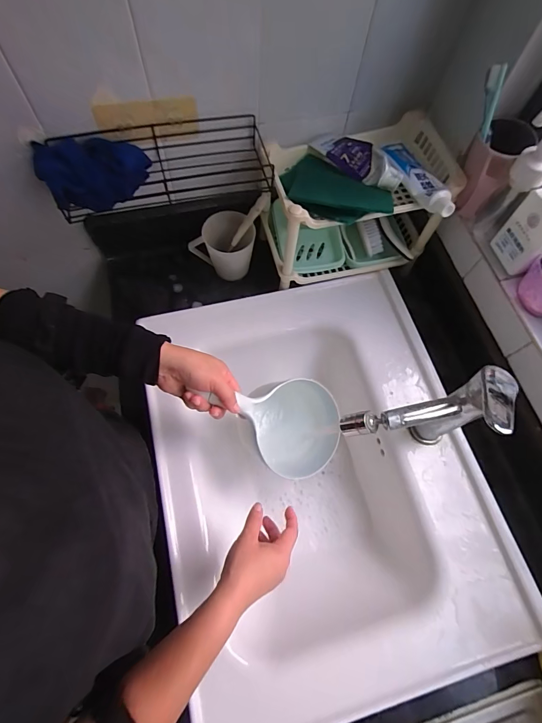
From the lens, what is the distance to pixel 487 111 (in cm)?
47.7

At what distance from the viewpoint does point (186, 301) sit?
0.693 meters

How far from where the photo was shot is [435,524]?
0.538 metres

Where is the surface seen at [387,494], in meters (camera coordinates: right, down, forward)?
(0.201, 0.230, 0.627)

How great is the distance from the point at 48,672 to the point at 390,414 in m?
0.366

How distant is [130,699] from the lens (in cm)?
31.4

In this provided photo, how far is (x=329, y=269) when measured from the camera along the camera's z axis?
2.165 ft

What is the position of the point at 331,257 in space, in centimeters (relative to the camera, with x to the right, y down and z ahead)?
(11.6, -19.9, 69.6)

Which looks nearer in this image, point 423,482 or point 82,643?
point 82,643

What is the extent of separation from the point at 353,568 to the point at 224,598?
1.013 feet

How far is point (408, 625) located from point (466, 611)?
0.081 metres

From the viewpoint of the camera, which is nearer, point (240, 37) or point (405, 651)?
point (405, 651)

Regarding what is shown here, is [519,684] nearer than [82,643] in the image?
No

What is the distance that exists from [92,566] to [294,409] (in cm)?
38.2

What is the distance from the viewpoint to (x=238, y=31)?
0.538 metres

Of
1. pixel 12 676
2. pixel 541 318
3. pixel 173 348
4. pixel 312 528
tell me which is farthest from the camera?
pixel 312 528

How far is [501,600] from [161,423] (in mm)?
528

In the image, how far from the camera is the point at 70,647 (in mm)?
218

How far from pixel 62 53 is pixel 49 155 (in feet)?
0.385

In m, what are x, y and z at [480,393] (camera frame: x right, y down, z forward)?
(0.233, 0.036, 0.405)

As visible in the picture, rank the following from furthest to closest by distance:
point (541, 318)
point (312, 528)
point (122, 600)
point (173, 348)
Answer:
point (312, 528)
point (541, 318)
point (173, 348)
point (122, 600)

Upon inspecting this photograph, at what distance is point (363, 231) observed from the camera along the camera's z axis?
0.648 meters

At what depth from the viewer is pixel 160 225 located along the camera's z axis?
2.234ft
